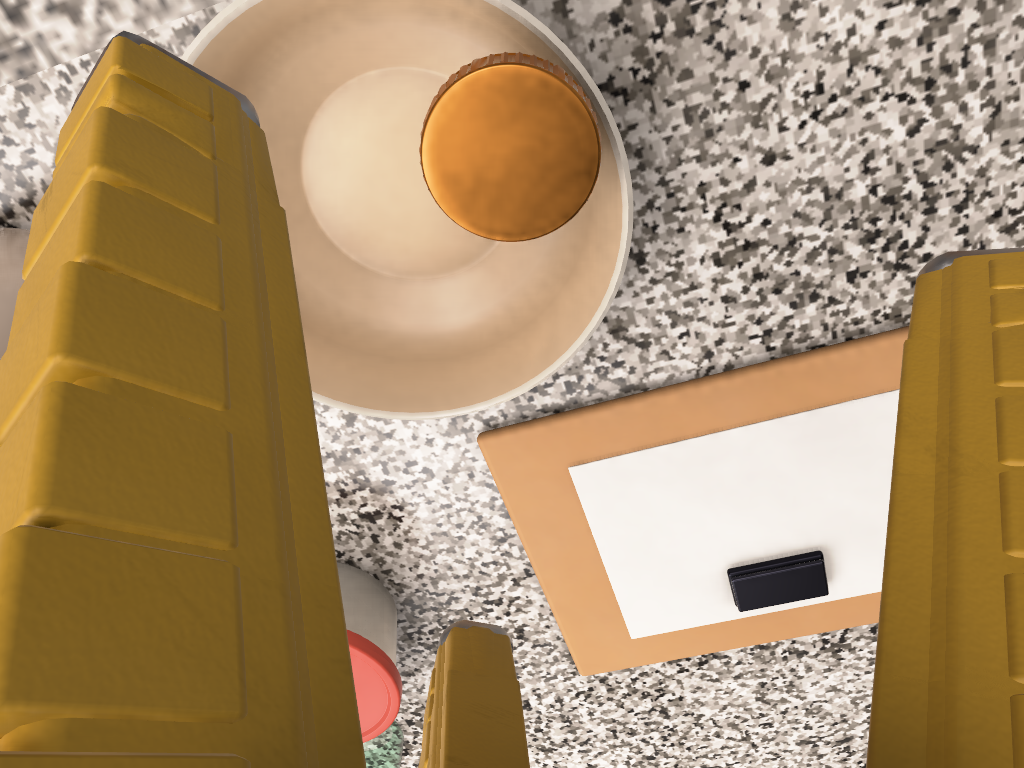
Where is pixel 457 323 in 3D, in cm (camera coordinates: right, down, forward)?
(-2.4, -2.7, 34.6)

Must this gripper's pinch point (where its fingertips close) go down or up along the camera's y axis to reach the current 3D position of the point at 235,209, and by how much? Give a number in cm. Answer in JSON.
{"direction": "up", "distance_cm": 2.0}

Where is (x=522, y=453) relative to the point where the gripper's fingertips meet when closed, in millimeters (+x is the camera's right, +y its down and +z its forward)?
(-1, 34, 262)

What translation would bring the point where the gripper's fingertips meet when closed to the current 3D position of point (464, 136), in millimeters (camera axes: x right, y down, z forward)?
(-21, -78, 111)

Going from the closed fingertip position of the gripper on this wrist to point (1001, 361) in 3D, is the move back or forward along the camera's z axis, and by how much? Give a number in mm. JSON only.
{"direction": "back", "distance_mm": 42}

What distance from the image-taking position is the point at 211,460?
0.061 meters

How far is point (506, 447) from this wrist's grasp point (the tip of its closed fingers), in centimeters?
26.2

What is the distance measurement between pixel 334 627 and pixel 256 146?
6.8 cm

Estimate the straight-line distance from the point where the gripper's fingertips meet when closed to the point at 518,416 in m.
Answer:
0.260

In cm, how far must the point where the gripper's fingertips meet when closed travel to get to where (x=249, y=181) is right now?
6.1

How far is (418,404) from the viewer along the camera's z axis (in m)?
0.329

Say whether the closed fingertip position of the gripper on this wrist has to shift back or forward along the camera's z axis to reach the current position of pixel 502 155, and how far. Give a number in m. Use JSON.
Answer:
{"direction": "forward", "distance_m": 0.114}

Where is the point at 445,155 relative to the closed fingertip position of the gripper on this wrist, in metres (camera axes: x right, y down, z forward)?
(-0.027, -0.073, 0.114)

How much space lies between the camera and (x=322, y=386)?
32.5 cm

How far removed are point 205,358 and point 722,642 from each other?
1.521 feet

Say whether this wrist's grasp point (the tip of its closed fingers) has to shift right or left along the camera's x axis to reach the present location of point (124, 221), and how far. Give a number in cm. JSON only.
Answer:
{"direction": "left", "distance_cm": 4.1}

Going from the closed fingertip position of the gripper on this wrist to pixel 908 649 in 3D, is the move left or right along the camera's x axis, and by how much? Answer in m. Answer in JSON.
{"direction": "right", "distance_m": 0.029}

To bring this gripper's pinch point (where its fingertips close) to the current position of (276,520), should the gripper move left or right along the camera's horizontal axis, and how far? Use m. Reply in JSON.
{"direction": "left", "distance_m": 0.025}

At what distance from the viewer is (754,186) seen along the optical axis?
32.7 centimetres

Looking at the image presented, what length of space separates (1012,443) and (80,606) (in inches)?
3.38
